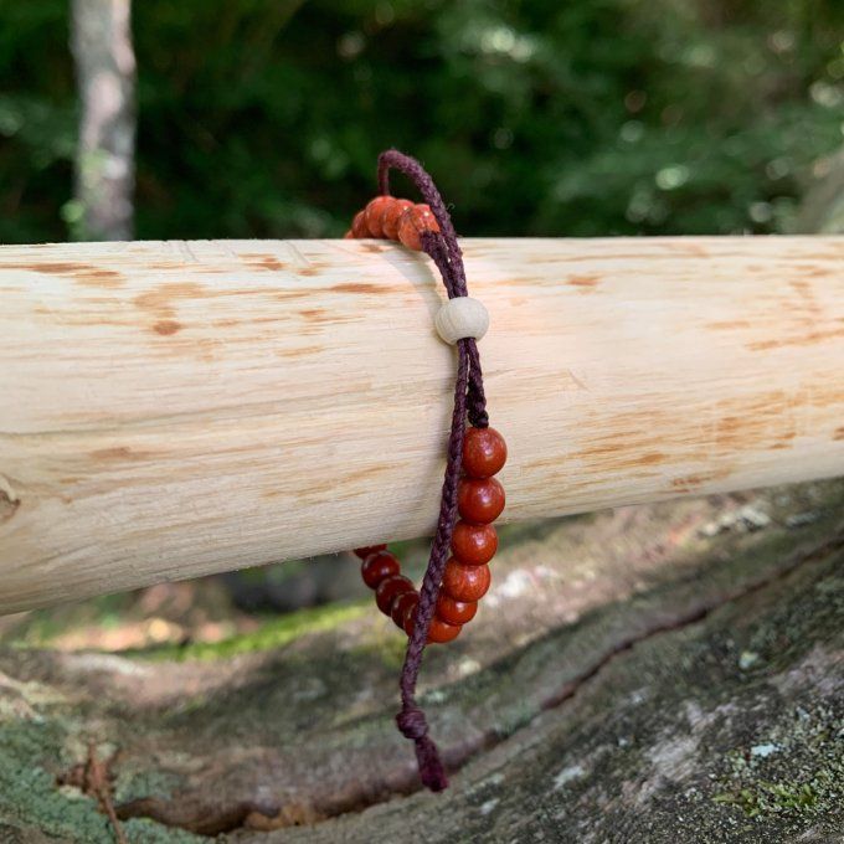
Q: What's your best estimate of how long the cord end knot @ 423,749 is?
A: 0.016 m
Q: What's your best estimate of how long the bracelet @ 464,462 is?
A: 0.107 m
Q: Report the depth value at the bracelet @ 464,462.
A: 0.209 m
